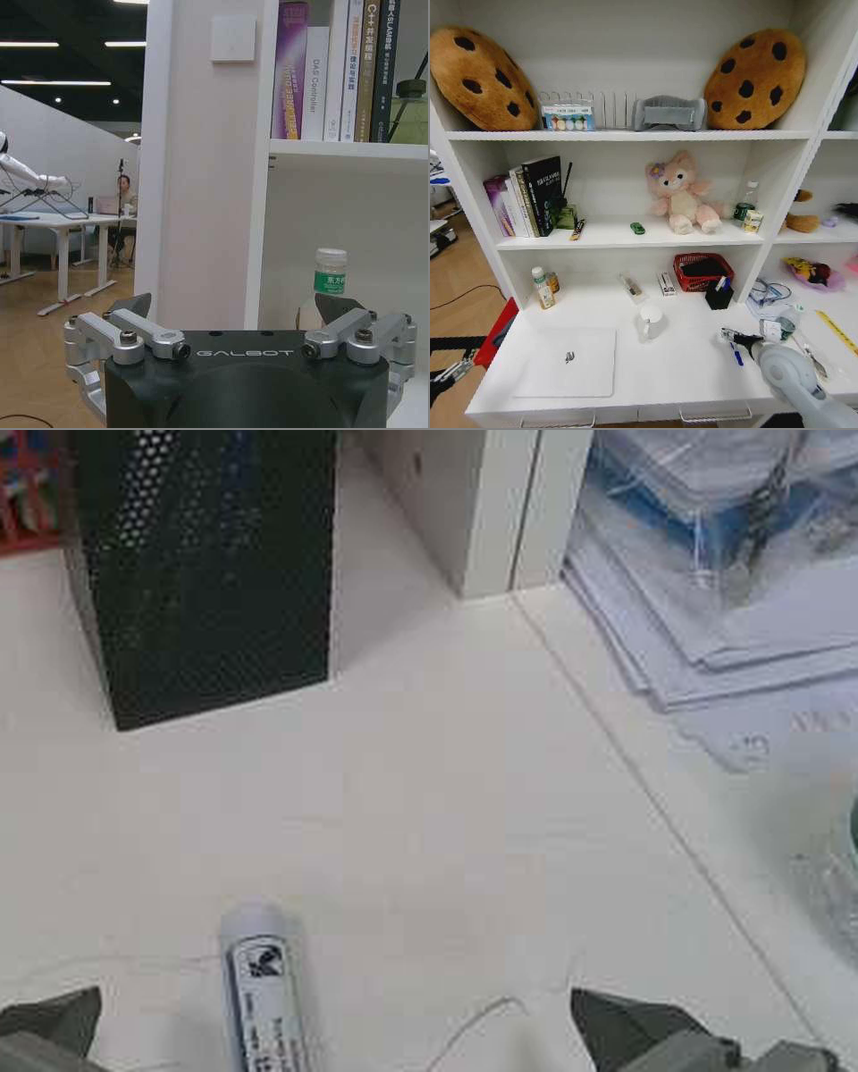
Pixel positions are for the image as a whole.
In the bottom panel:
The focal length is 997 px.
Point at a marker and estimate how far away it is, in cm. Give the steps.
Location: (265, 1012)
Edges: (229, 1004), (299, 996)
Apparent size = sqrt((299 - 229)^2 + (1004 - 996)^2) = 70 px
True size: about 1.7 cm
Depth = focal length * true size / apparent size = 997 * 1.7 / 70 = 24.2 cm
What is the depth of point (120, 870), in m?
0.279
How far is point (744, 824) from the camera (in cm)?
28.9
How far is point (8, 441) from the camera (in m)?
0.335
